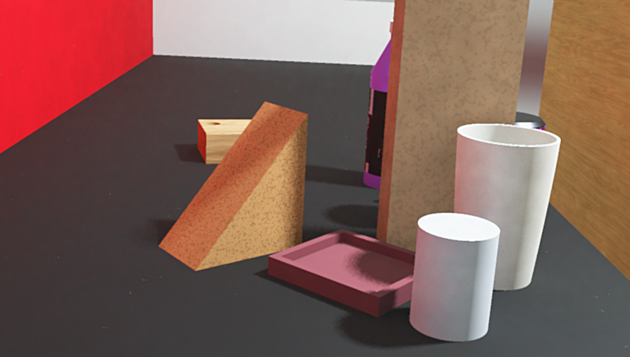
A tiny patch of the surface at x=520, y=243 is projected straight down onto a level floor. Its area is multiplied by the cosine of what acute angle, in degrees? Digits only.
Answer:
86
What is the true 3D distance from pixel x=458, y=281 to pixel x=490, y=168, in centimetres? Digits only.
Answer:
11
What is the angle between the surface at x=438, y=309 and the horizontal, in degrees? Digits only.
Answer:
90
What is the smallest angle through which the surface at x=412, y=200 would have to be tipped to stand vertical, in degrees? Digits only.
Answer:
0
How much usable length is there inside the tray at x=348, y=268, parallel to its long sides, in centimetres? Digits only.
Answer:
10
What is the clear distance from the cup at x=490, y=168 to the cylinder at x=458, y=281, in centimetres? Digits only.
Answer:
4
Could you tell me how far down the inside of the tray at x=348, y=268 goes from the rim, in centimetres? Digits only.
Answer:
1
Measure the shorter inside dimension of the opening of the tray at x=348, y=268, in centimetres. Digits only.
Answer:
8
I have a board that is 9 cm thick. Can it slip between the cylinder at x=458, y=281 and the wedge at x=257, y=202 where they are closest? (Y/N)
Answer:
Y.
